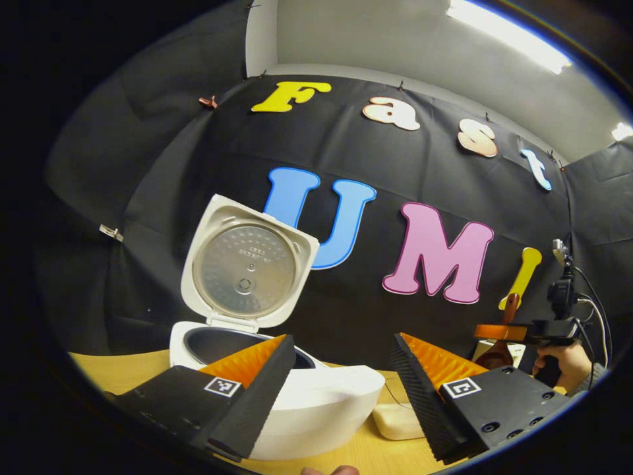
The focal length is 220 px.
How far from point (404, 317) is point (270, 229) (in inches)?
18.67

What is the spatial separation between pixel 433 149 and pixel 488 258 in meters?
0.497

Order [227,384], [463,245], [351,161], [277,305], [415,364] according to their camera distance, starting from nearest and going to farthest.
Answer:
[227,384], [415,364], [277,305], [463,245], [351,161]

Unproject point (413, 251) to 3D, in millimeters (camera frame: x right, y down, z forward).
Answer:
(279, 44, 562)

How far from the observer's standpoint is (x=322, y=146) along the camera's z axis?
0.682 m

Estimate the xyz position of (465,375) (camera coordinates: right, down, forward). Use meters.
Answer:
(0.070, 0.079, 0.064)

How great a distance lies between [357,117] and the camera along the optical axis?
0.724 metres

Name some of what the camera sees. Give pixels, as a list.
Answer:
- rice cooker (293,395)

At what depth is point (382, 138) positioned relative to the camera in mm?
679

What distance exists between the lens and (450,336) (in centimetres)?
51.8

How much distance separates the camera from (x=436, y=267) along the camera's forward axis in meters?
0.544

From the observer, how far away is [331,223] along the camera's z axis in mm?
607

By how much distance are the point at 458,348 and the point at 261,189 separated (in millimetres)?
906

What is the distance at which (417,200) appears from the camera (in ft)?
1.941

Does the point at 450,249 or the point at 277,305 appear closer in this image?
the point at 277,305

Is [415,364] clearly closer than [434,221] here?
Yes

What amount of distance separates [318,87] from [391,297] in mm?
1117

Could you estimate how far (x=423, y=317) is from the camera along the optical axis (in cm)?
54.1
